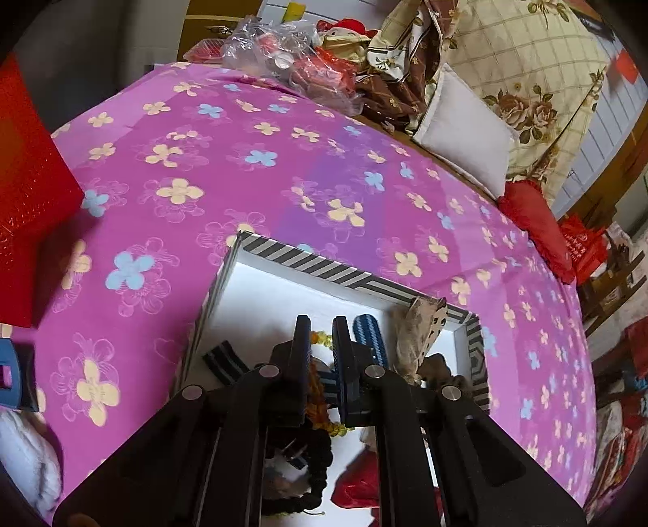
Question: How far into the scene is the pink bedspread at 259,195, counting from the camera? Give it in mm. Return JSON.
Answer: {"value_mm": 237}

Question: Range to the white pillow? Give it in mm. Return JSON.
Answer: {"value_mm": 625}

